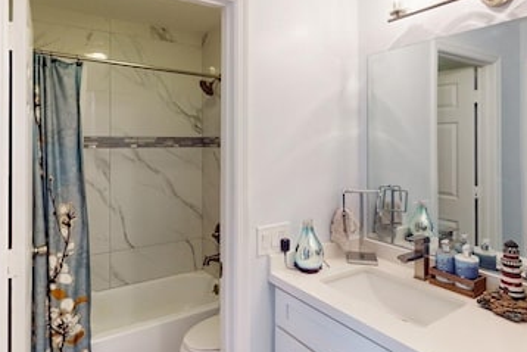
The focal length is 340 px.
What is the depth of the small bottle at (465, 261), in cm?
124.1
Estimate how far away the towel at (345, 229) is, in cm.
160.3
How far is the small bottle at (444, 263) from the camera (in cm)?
130.8
